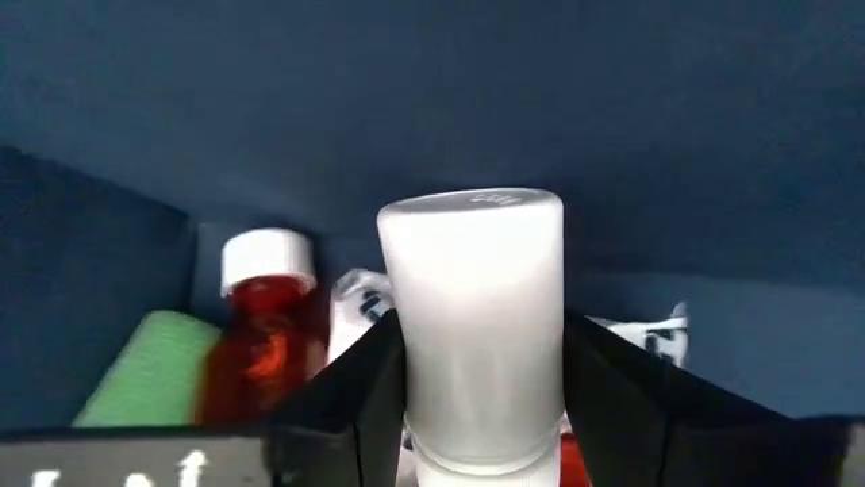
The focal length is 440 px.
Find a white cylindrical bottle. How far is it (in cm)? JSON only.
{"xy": [473, 245], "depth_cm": 8.1}
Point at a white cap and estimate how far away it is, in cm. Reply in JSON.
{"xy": [268, 250], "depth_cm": 14.0}
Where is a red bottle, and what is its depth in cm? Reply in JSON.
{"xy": [268, 356], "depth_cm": 13.5}
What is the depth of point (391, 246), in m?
0.09
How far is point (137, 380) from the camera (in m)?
0.14
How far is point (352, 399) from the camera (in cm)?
6.4
